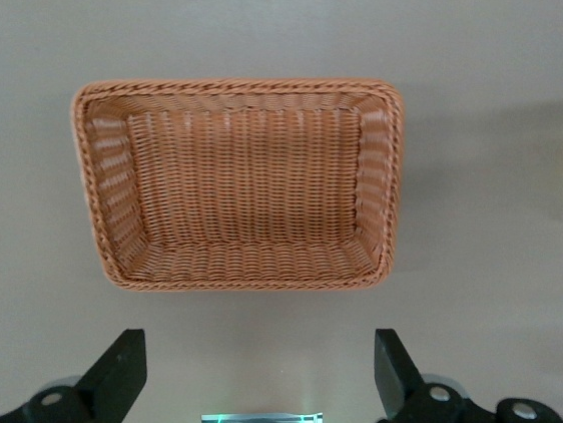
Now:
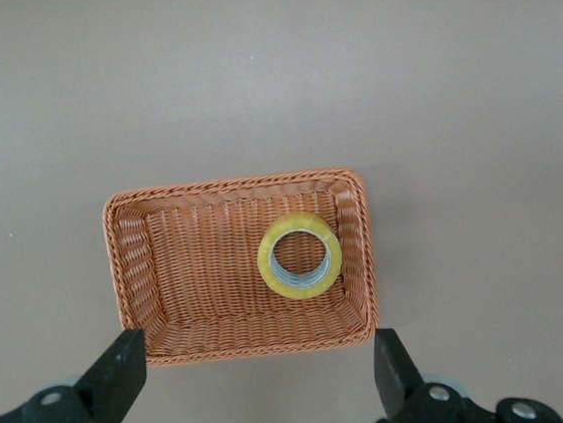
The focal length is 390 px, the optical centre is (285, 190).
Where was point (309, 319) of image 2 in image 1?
[311, 254]
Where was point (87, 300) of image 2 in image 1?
[55, 210]
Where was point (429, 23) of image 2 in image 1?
out of view
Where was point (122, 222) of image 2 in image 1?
[97, 121]
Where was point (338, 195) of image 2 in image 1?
[365, 116]
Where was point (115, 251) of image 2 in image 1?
[87, 156]
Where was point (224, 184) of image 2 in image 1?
[229, 86]
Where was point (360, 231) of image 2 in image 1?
[388, 161]
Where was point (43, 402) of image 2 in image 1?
on the gripper
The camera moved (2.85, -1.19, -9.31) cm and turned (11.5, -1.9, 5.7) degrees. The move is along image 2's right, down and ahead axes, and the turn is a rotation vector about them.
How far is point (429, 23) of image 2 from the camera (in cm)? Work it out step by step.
Same point in image 1: out of view, so can't triangulate
Depth by eye ~ 52.9 cm
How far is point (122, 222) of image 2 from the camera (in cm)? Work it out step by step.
Same point in image 1: (97, 121)
Lens distortion: small
Without the rotation = (97, 121) rotated by (-11.5, 1.9, -5.7) degrees = (113, 218)
Shift in x = 113 - 122 = -9 px, too small to triangulate
Depth by eye ~ 52.3 cm
